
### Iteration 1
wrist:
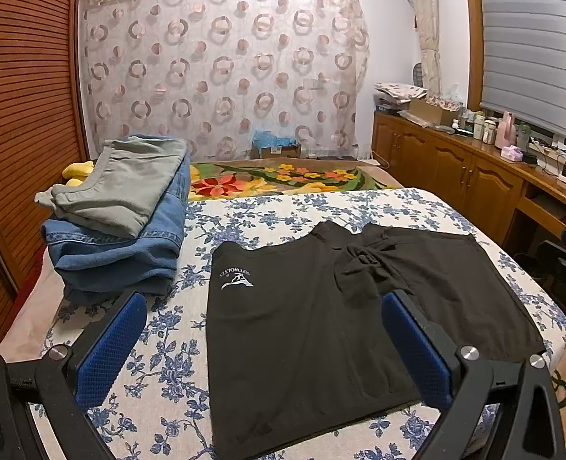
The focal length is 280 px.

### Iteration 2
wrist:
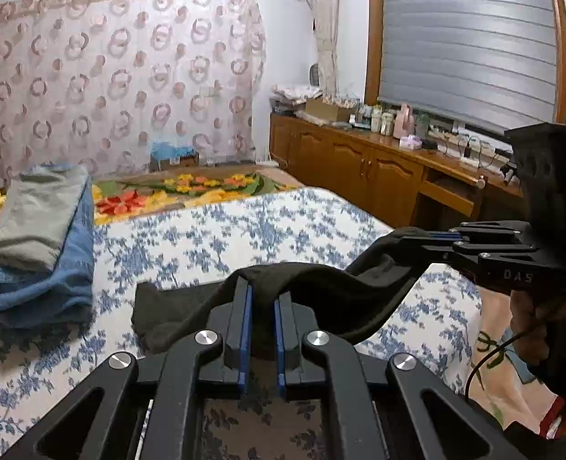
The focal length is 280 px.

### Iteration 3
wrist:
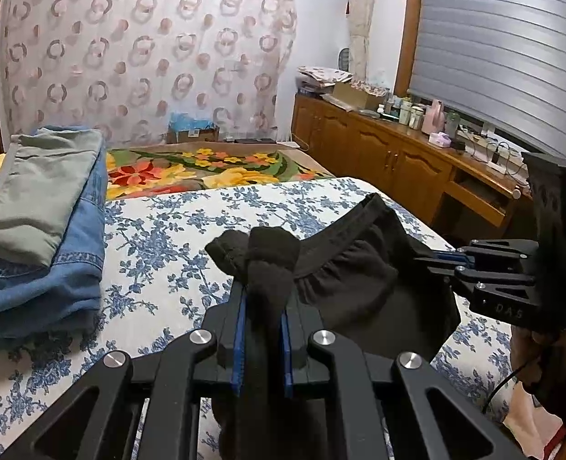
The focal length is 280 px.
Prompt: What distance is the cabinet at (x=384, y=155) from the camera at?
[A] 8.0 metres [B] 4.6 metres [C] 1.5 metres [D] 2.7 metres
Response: C

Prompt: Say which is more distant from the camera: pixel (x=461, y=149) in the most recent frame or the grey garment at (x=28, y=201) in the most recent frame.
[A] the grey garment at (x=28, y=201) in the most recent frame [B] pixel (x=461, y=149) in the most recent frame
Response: B

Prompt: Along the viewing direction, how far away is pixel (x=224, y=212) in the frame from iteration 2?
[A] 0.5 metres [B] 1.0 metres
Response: A

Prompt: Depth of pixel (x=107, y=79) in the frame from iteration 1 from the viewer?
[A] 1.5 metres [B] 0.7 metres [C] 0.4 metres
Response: A

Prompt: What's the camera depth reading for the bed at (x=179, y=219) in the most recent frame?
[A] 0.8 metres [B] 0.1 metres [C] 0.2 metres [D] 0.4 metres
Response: D

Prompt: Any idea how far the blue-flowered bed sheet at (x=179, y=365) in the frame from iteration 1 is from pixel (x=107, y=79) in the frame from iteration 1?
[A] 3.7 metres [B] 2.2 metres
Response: B

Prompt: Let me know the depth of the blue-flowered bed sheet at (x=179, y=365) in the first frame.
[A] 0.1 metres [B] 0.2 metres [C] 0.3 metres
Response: B

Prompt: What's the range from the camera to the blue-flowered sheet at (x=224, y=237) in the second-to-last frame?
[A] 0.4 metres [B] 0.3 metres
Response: A

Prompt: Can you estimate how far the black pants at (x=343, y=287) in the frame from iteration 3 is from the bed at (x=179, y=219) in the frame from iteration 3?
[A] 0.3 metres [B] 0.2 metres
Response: A

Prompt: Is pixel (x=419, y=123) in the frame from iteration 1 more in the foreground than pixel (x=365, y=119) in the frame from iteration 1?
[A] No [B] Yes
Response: B

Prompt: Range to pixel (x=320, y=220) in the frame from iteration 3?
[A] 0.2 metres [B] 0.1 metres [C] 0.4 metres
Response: C

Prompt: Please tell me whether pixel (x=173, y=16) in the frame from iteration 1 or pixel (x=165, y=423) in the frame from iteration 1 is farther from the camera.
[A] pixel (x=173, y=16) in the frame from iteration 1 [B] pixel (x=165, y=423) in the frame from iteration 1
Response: A

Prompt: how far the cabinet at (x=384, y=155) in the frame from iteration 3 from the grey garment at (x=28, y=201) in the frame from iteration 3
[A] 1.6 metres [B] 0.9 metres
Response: A

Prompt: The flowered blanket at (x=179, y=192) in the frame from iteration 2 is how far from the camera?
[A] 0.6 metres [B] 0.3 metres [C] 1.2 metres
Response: C

